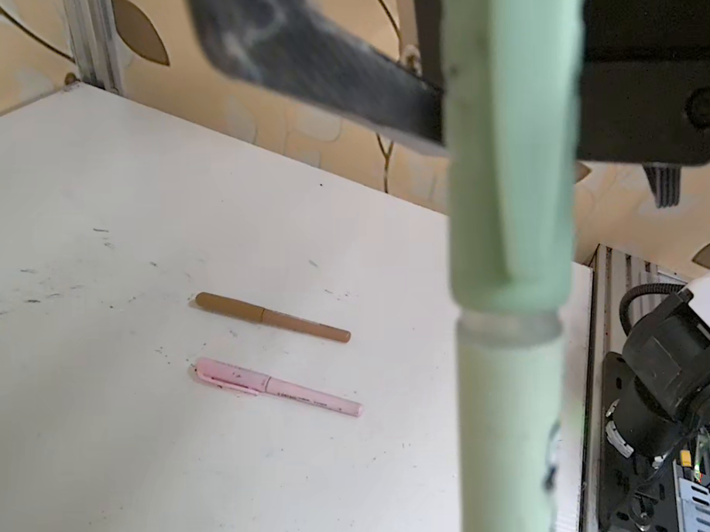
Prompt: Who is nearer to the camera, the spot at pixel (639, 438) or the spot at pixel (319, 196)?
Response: The spot at pixel (639, 438)

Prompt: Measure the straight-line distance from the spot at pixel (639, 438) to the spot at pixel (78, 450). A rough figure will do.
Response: 17 inches

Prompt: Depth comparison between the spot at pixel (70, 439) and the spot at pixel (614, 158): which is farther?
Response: The spot at pixel (70, 439)

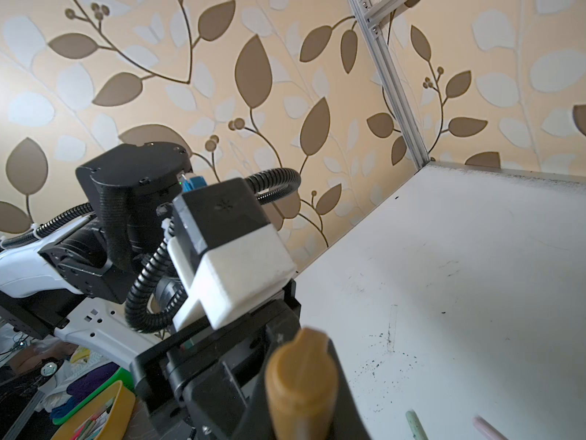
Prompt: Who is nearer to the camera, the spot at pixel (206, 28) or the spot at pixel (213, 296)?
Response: The spot at pixel (213, 296)

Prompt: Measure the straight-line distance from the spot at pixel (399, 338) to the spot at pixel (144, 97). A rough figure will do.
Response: 28 inches

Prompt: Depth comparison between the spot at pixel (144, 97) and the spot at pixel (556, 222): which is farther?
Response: The spot at pixel (144, 97)

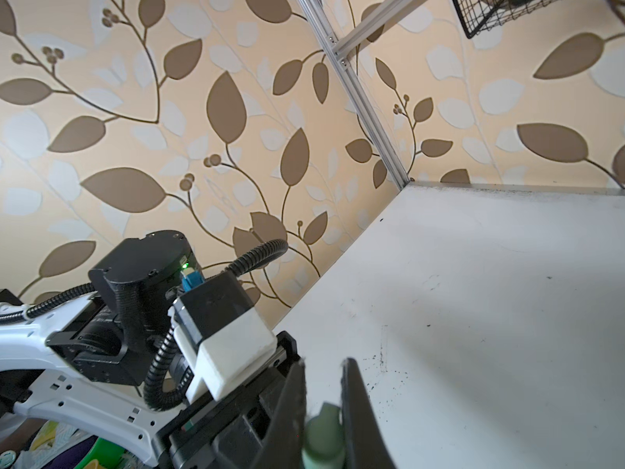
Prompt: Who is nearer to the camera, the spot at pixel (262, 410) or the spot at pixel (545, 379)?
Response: The spot at pixel (262, 410)

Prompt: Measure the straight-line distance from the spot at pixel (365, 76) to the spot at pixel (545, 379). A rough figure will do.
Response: 28 inches

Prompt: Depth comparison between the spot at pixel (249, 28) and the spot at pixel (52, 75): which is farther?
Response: The spot at pixel (249, 28)

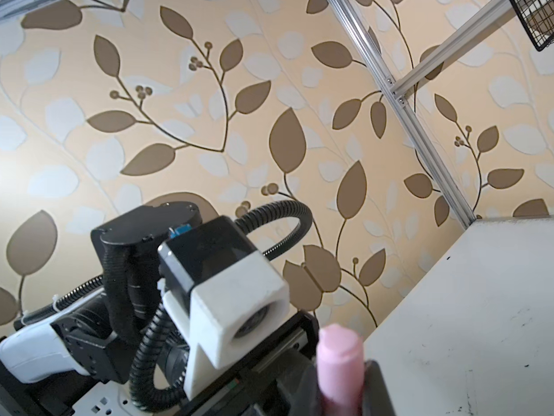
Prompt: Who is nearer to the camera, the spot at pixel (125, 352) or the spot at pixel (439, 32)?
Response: The spot at pixel (125, 352)

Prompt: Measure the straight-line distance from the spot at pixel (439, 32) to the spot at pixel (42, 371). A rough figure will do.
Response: 32 inches

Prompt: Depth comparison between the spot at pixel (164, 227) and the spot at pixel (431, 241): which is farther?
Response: The spot at pixel (431, 241)

